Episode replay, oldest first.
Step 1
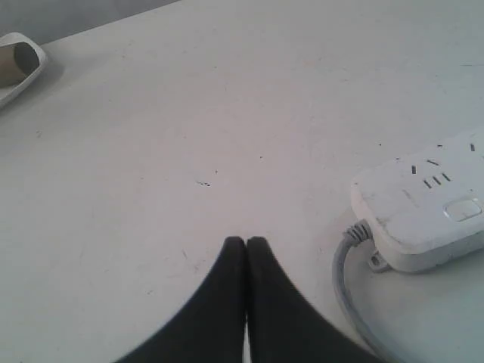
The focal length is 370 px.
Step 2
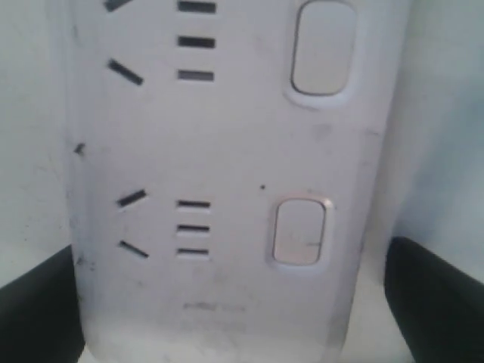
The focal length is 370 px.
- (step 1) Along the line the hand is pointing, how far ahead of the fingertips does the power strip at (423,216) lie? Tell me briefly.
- Looks like 0.079 meters.
